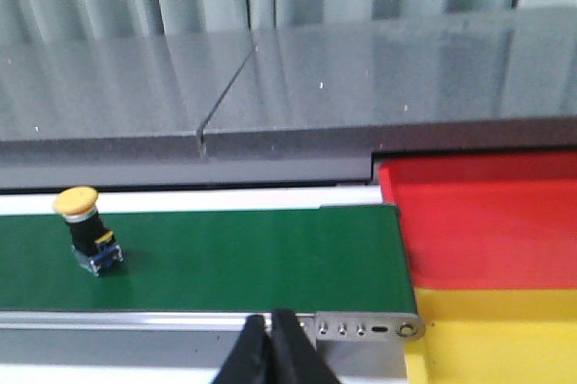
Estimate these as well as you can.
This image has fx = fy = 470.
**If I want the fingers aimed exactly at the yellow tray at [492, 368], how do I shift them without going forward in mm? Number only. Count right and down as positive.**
(178, 176)

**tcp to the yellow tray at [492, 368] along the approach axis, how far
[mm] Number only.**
222

